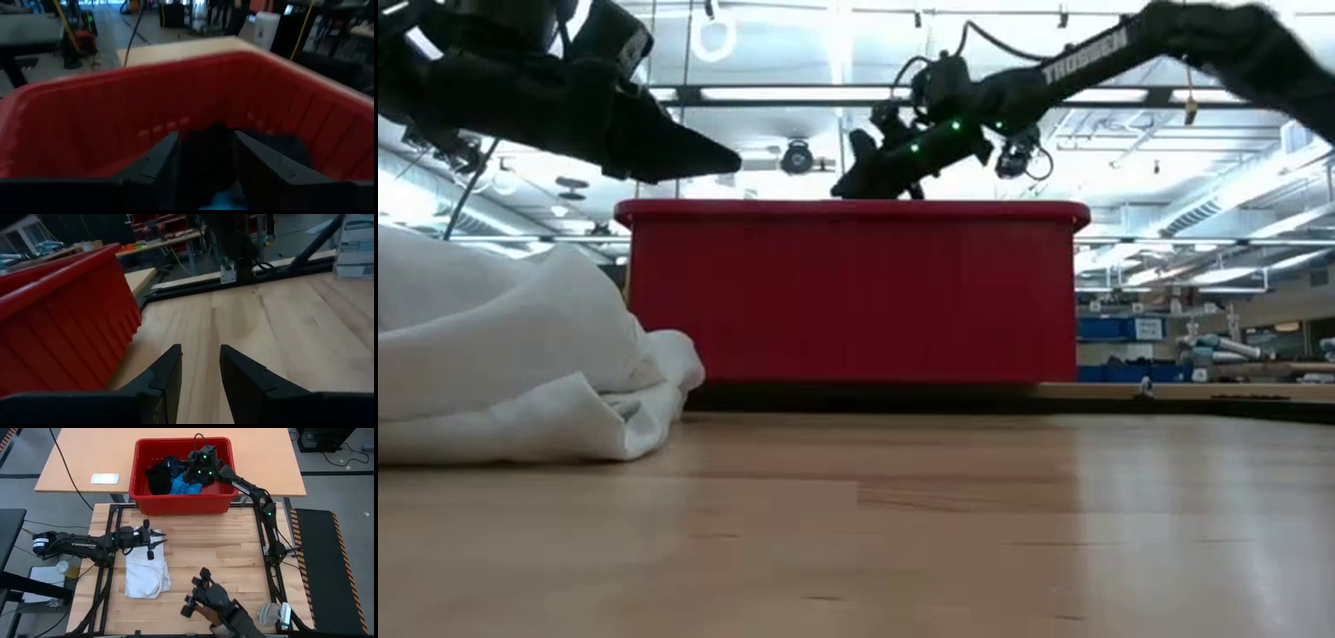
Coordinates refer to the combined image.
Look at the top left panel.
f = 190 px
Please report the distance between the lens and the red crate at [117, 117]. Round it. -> Somewhere near 33 cm.
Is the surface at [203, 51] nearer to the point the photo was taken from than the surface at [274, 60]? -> nope
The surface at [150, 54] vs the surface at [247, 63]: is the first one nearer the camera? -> nope
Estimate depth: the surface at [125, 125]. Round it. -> Maybe 35 cm.
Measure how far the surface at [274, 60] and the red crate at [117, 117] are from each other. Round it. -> I get 31 cm.
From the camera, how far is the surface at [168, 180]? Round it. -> Approximately 8 cm.
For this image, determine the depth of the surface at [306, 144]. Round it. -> It's 32 cm away.
